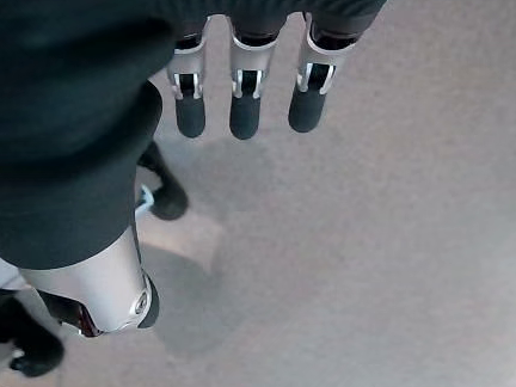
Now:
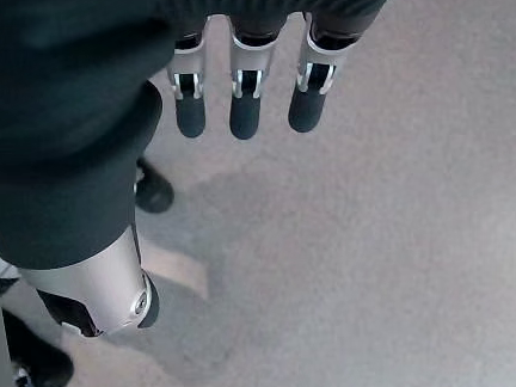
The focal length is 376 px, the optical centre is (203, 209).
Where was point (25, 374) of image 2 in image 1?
[20, 355]
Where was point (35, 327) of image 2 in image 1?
[31, 310]
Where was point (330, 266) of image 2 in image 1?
[325, 301]
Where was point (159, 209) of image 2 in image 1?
[167, 218]
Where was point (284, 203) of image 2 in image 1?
[291, 232]
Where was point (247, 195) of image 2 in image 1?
[256, 218]
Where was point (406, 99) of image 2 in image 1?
[432, 149]
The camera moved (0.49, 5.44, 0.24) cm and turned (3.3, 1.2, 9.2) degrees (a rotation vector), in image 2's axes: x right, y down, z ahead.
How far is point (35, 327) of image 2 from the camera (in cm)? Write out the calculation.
Same point in image 1: (31, 310)
Lens distortion: small
With the camera's turn undone = (31, 310) rotated by (-3.3, -1.2, -9.2) degrees = (39, 362)
Shift in y = 362 − 327 = 35 px
Pixels from centre = 362 − 209 = 153 px
Depth = (focal length × move down − pixels from centre × move ahead) / shift = (376 × 5.44 − 153 × 0.24) / 35 = (2045.44 − 36.72) / 35 = 2008.72 / 35 = 57.4 cm
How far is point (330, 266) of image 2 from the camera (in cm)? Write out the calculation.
Same point in image 1: (325, 301)
Lens distortion: small
With the camera's turn undone = (325, 301) rotated by (-3.3, -1.2, -9.2) degrees = (333, 303)
Shift in y = 303 − 266 = 37 px
Pixels from centre = 303 − 209 = 94 px
Depth = (focal length × move down − pixels from centre × move ahead) / shift = (376 × 5.44 − 94 × 0.24) / 37 = (2045.44 − 22.56) / 37 = 2022.88 / 37 = 54.7 cm
